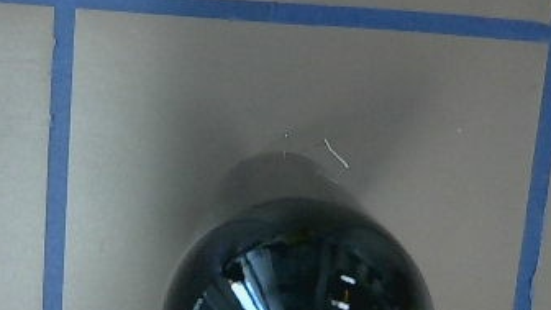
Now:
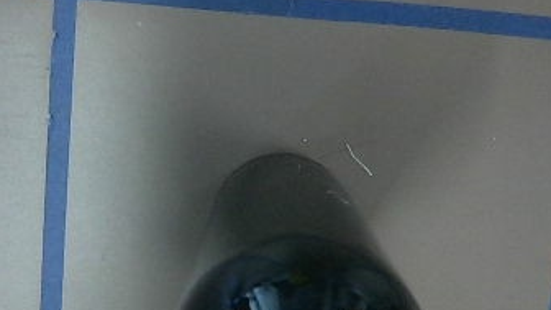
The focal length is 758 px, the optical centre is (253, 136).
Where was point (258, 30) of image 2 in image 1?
[242, 35]
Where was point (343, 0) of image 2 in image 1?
[319, 7]
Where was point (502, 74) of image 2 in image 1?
[465, 72]
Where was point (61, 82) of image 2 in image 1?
[62, 86]
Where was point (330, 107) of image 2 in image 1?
[309, 104]
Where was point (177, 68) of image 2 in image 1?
[169, 70]
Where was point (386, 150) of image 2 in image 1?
[361, 143]
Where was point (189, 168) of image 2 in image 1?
[181, 163]
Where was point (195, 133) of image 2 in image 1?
[186, 131]
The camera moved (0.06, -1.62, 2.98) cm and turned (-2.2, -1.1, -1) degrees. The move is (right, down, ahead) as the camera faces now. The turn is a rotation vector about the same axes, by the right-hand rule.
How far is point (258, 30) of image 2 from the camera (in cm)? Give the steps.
Match in image 1: (242, 35)
Lens distortion: small
Corrected for the turn = (242, 35) rotated by (2.2, 1.1, 1) degrees = (259, 5)
Shift in y = 5 - 30 = -25 px
Pixels from centre = 5 - 136 = -131 px
Depth = (focal length * move down - pixels from centre * move ahead) / shift = (758 * (-1.62) - (-131) * 2.98) / (-25) = (-1227.96 - (-390.38)) / (-25) = -837.58 / (-25) = 33.5 cm
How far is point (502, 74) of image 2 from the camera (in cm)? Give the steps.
Match in image 1: (465, 72)
Lens distortion: small
Corrected for the turn = (465, 72) rotated by (2.2, 1.1, 1) degrees = (483, 46)
Shift in y = 46 - 74 = -28 px
Pixels from centre = 46 - 136 = -90 px
Depth = (focal length * move down - pixels from centre * move ahead) / shift = (758 * (-1.62) - (-90) * 2.98) / (-28) = (-1227.96 - (-268.2)) / (-28) = -959.76 / (-28) = 34.3 cm
